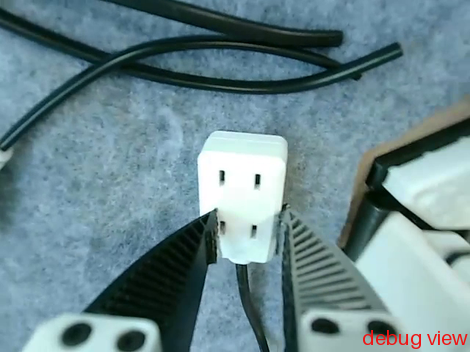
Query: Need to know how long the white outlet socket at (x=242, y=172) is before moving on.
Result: 5.9 centimetres.
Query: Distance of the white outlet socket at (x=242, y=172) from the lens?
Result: 13.2 centimetres.
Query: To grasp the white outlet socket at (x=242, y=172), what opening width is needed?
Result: 3.4 centimetres.
